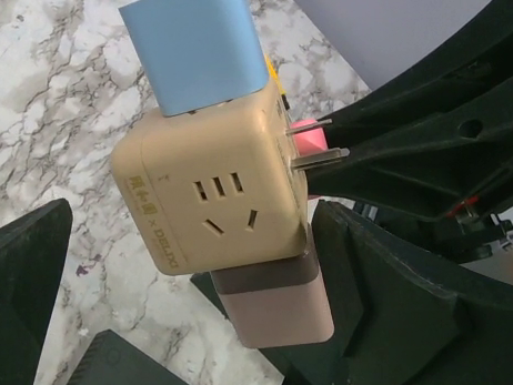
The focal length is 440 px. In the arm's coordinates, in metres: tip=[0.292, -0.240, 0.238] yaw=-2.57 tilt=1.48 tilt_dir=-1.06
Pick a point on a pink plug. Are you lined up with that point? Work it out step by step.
Pink plug: pixel (311, 142)
Spot straight below the gripper: (195, 211)
Gap right in the picture ≈ 0.059 m
Gap up in the picture ≈ 0.049 m
Picture right, in the arm's axes = (cos(yaw), sin(yaw)) = (cos(-2.57), sin(-2.57)) = (-0.841, -0.541)
Picture up, in the arm's axes = (-sin(yaw), cos(yaw)) = (0.541, -0.841)
Move = gap right × picture right + gap up × picture up = 0.059 × (-0.841, -0.541) + 0.049 × (0.541, -0.841) = (-0.023, -0.073) m
Target = tip + move = (0.292, -0.240) + (-0.023, -0.073) = (0.269, -0.313) m
Distance to move = √((-0.023)² + (-0.073)²) = 0.077 m
Lined up (within 0.02 m)? 0.077 ≥ 0.02, so no
